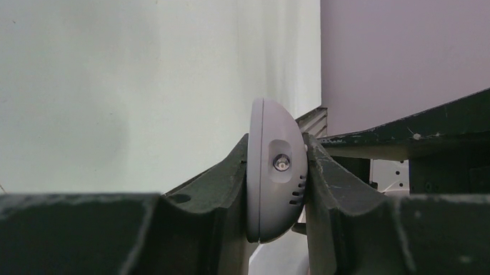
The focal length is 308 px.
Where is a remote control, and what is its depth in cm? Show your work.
Pixel: (275, 178)
Opposite edges: (273, 239), (279, 105)
Span in the image = sqrt((279 - 273)**2 + (239 - 105)**2) = 134 px
Actual span ~ 4.4 cm
Distance = focal length * actual span / span in the image = 308 * 4.4 / 134 = 10.1 cm
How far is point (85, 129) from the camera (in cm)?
19.2
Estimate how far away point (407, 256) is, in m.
0.034
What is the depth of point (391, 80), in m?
0.761
